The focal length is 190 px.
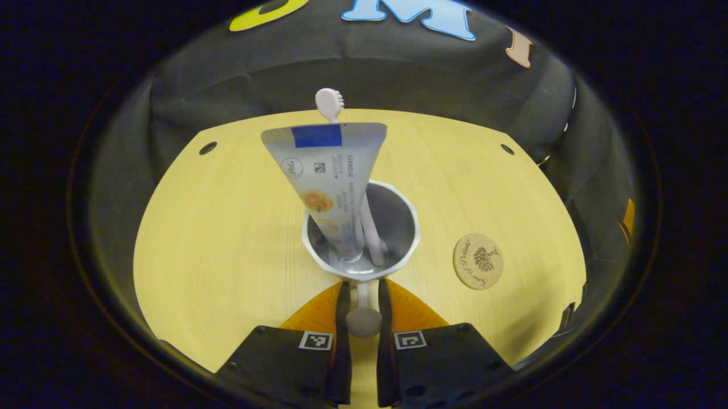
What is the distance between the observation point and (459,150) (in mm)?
382

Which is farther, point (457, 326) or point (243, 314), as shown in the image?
point (243, 314)

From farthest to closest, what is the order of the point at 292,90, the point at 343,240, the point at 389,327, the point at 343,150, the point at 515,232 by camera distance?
the point at 292,90
the point at 515,232
the point at 343,240
the point at 389,327
the point at 343,150

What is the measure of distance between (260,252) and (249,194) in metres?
0.116

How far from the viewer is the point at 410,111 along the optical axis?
18.81 inches

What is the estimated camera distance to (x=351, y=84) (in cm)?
39.8

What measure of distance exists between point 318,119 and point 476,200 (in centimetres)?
42.1

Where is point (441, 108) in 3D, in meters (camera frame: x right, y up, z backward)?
(0.247, 0.361, -0.459)

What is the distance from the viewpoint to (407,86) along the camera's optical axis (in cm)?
39.8

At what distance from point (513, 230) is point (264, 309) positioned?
0.420 meters

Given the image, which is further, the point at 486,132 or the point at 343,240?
the point at 486,132

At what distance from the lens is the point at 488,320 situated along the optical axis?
0.163 meters

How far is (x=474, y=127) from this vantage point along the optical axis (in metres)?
0.495

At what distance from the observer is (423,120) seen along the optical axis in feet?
1.517

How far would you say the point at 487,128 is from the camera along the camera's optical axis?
0.517 m

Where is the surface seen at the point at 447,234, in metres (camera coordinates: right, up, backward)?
(0.121, -0.042, -0.240)

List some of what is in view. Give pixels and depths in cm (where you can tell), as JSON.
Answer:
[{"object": "white cup", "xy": [398, 250]}, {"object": "round cork coaster", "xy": [478, 261], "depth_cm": 21.4}, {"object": "toothpaste tube", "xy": [327, 176], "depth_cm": 6.8}, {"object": "pale toothbrush", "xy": [330, 105]}, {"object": "desk", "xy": [227, 238], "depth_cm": 20.3}]

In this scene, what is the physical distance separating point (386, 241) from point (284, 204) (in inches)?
6.33
